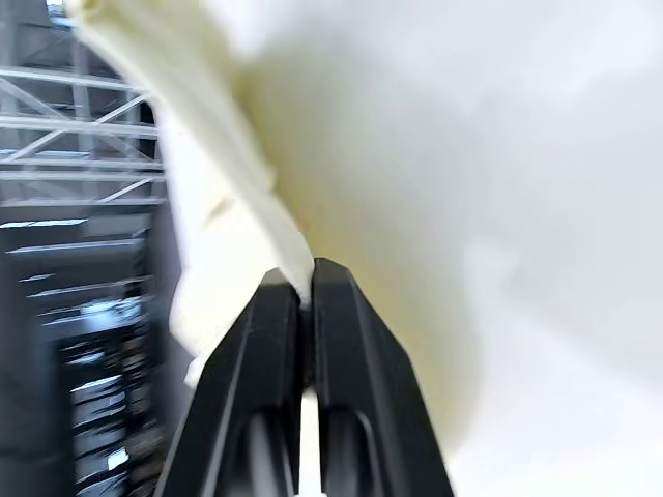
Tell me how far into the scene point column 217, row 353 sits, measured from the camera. 6.2 centimeters, roughly.
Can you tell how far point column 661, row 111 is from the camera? It's roughly 7.1 centimeters from the lens.
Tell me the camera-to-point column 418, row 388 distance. Close to 5.9 centimeters.
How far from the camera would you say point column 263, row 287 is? Roughly 7.3 centimeters.
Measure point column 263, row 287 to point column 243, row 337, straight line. Just about 1.4 centimeters.
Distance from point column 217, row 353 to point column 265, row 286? The distance is about 1.8 centimeters.
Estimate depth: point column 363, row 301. Roughly 6.9 centimeters.
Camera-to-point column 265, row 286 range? About 7.3 centimeters.
